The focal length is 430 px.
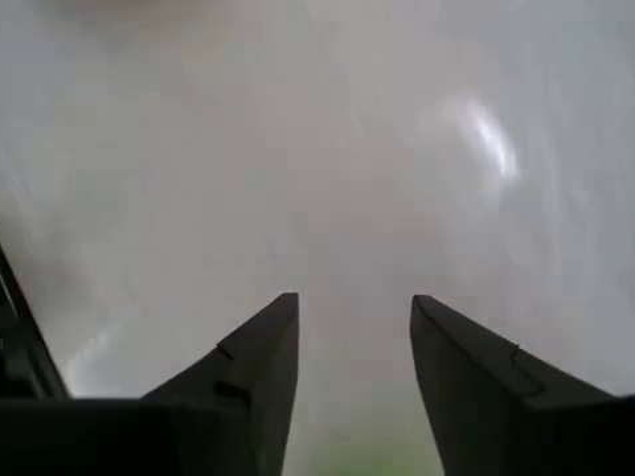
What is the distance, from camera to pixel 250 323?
0.085 meters

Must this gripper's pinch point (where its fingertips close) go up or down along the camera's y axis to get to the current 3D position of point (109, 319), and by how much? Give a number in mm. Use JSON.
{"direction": "down", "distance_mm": 34}

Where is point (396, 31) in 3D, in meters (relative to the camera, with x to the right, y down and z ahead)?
(0.044, -0.117, 0.243)

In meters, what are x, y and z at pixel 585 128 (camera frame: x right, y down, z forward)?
(0.136, -0.055, 0.219)

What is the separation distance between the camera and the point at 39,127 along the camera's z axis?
0.973 ft

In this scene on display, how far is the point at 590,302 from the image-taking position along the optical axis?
0.703 feet

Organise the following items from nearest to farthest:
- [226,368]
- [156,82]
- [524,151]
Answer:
[226,368] < [524,151] < [156,82]

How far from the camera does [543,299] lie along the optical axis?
0.719 feet

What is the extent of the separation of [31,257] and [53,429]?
0.314 m

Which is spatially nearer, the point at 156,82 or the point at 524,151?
the point at 524,151

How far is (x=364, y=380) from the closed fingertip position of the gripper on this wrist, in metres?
0.142

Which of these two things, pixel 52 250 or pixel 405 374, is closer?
pixel 405 374

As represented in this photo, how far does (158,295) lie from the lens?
26.9cm

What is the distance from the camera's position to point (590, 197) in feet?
0.711

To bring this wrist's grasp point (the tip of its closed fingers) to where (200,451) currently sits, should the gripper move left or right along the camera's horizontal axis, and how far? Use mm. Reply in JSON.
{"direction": "left", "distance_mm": 19}

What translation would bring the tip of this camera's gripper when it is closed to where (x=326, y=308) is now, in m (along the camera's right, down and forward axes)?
(-0.004, 0.021, 0.135)

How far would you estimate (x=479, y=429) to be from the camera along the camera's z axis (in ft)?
0.231

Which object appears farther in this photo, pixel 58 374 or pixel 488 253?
pixel 58 374

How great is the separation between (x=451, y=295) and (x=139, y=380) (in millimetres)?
198

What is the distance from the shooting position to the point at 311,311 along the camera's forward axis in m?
0.246

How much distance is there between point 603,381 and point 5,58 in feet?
1.414

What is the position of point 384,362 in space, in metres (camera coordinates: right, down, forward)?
(0.037, 0.069, 0.235)

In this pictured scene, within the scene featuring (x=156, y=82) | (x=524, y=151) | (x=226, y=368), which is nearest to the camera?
(x=226, y=368)

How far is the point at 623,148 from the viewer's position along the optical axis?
214 mm

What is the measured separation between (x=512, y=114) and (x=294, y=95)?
0.398 feet

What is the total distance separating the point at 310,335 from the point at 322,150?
10.7 centimetres

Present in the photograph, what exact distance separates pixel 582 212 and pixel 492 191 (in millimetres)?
44
